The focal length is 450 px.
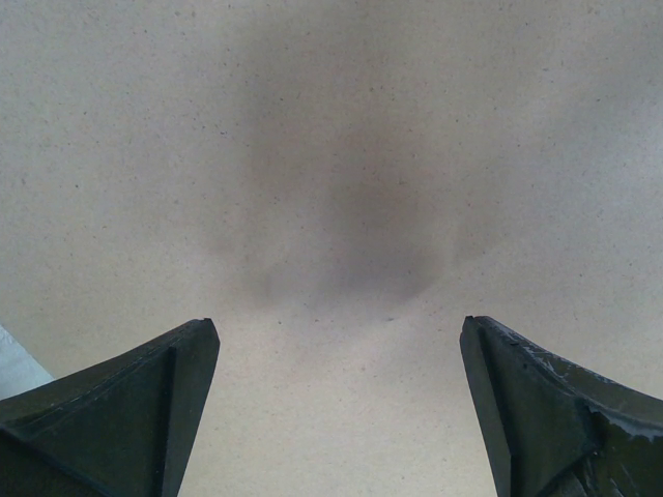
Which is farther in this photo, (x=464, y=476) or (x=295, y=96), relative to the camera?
(x=464, y=476)

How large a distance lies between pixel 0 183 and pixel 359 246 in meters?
0.14

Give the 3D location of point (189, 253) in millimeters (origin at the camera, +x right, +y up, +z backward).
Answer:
(-56, -2, -180)

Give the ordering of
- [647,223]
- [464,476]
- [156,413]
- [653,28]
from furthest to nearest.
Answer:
[464,476]
[647,223]
[653,28]
[156,413]

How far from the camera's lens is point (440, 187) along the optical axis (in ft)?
0.52

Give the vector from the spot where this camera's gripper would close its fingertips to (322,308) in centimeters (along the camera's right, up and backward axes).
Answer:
(-0.7, 0.2, -3.6)

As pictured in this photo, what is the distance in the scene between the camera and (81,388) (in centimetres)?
8.9

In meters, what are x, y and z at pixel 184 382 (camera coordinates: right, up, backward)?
(-0.040, -0.037, -0.123)

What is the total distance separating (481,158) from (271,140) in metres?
0.07

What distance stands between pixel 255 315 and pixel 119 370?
0.09 metres

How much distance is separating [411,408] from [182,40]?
0.568 feet

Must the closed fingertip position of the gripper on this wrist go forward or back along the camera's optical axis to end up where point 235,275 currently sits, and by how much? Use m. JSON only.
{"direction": "forward", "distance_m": 0.034}

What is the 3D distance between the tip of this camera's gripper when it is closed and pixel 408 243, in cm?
4.3

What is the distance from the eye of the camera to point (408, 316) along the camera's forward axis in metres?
0.18

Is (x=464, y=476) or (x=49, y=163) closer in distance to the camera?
(x=49, y=163)

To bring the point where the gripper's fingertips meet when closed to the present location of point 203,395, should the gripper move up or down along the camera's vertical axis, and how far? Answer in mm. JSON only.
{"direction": "down", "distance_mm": 19}

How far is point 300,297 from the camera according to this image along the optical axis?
0.18 meters

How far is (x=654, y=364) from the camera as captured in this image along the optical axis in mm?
179

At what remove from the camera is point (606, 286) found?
0.545ft

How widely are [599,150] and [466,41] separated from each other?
5.9 cm

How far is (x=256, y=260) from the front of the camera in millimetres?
178

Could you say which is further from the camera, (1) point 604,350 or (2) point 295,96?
(1) point 604,350

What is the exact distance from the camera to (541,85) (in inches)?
5.52

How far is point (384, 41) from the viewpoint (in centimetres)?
14.1

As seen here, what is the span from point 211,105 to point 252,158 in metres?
0.02

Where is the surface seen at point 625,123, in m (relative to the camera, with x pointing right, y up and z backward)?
(0.098, 0.042, -0.142)

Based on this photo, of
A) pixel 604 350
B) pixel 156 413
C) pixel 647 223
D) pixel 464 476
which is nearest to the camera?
pixel 156 413
